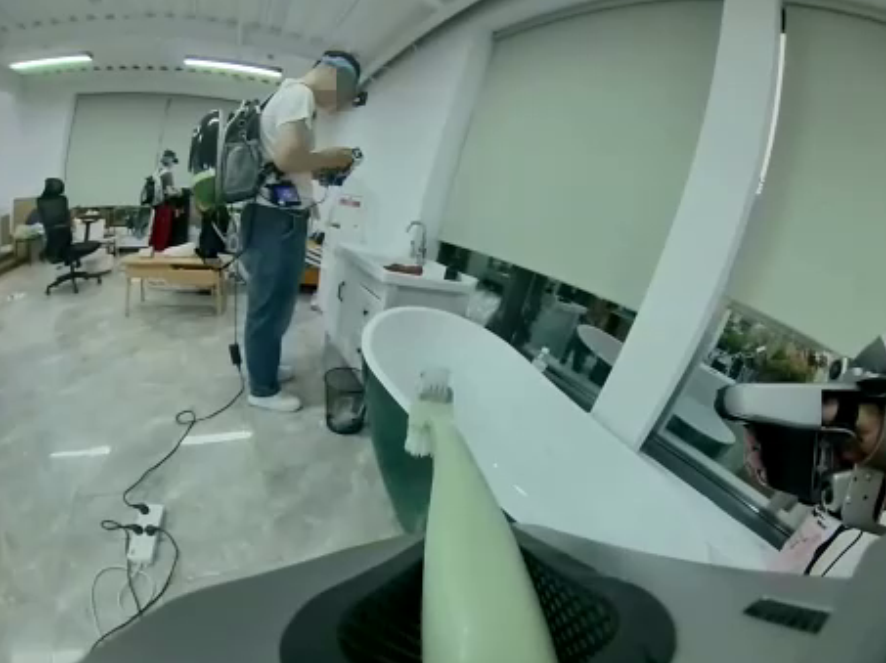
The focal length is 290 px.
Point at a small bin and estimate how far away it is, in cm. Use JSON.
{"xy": [345, 390], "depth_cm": 128.2}
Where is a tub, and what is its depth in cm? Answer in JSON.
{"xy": [558, 472], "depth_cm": 109.4}
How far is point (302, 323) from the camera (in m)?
2.32
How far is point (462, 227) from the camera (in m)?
1.75
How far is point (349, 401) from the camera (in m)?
1.33
